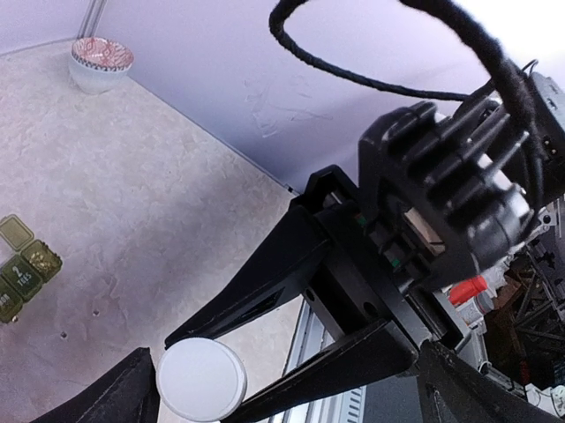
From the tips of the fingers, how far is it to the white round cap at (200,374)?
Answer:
approx. 2.8 centimeters
